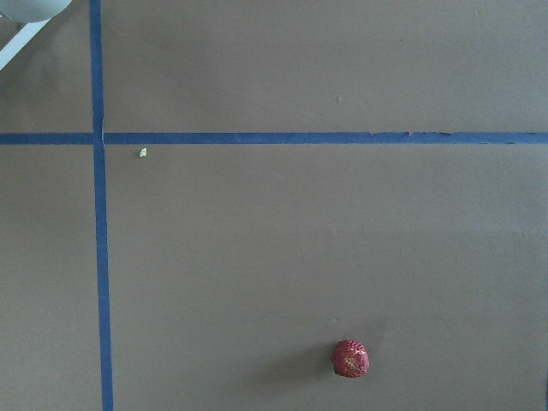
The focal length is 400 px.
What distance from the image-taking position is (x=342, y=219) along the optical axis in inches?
13.55

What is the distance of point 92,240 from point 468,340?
0.34 m

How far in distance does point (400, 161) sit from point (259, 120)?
0.12 metres

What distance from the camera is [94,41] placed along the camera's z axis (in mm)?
335

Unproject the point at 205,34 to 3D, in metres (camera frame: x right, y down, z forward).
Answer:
(-0.057, -0.145, 0.334)

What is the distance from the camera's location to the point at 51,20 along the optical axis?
13.13 inches

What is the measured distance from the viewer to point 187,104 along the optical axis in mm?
338

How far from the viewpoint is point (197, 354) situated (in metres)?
0.35

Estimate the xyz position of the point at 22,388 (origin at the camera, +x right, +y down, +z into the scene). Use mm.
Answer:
(-227, 163, 357)

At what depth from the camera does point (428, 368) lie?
35.2 centimetres

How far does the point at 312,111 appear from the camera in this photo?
338mm

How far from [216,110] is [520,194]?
0.27 metres

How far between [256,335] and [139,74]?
247 millimetres

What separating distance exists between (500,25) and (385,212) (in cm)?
18.3

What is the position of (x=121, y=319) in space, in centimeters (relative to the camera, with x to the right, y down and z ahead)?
(-13.5, 9.9, 35.2)

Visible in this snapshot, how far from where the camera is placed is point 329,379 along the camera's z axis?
35.4cm

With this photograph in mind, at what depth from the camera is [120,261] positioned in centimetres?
34.8

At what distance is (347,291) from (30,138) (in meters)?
0.30
